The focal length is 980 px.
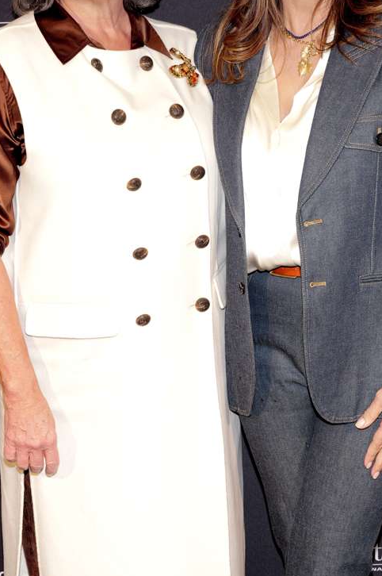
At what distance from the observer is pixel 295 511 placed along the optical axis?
207 centimetres

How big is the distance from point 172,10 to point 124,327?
2.96 ft

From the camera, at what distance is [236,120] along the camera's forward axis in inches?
79.8

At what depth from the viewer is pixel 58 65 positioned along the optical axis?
201cm

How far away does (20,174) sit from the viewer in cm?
201

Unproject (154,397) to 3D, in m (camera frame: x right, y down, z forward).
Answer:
(-0.07, 0.23, 2.04)

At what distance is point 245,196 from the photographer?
6.57 feet

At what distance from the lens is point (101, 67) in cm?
203

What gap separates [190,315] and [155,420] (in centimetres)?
23

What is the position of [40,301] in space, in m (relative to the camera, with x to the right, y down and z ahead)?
(-0.31, 0.03, 2.03)

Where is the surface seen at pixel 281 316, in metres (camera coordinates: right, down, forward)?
(0.19, 0.06, 2.01)

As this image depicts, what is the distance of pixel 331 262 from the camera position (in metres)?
1.91

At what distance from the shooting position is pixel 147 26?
217cm

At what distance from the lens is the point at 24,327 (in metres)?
2.04

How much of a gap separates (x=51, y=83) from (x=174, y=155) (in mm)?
278

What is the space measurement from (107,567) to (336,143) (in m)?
1.02

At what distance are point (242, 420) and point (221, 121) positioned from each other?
65 centimetres

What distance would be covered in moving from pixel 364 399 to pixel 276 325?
0.78 feet
